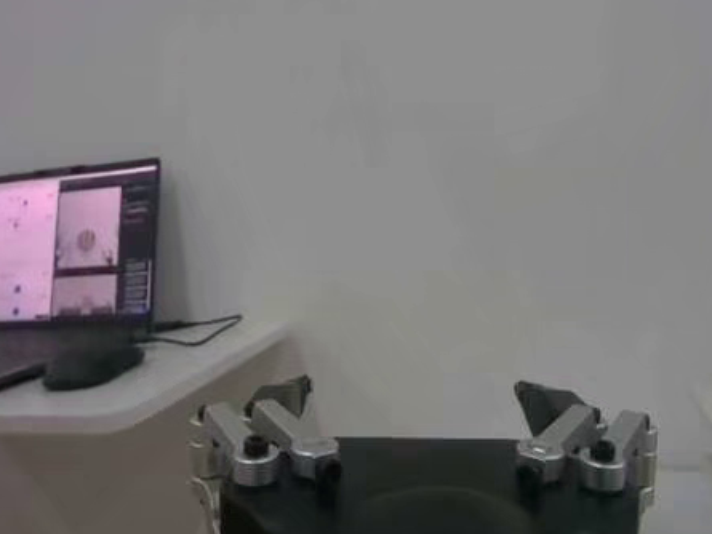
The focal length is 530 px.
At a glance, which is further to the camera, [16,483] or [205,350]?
[16,483]

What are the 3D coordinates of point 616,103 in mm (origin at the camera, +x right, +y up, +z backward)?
(319, 200, -616)

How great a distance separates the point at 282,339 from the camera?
77.1cm

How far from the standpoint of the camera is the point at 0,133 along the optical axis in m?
0.899

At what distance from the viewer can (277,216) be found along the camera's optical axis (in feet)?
2.499

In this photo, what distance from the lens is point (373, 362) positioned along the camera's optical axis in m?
0.731

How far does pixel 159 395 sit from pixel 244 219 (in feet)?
1.130

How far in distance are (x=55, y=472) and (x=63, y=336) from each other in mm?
301

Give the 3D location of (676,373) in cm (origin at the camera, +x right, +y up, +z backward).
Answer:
(39.3, -13.0, -61.6)

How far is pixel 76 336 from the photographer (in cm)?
73.2

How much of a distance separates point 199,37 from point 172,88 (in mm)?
85

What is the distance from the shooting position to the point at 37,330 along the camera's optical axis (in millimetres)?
804

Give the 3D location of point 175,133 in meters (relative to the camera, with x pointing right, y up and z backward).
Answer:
(-0.269, 0.200, -0.804)

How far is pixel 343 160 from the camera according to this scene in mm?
727

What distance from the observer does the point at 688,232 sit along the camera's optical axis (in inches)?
23.67

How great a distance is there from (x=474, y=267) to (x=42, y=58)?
756mm

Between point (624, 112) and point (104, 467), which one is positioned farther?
point (104, 467)

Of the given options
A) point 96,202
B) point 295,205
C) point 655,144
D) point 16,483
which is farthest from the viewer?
point 16,483

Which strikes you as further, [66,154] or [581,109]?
[66,154]

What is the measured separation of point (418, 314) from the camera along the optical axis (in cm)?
70.8

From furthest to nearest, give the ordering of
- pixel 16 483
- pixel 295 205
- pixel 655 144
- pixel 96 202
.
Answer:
pixel 16 483
pixel 96 202
pixel 295 205
pixel 655 144

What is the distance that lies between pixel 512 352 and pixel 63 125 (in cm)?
77.1

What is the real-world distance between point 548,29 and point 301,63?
1.086ft
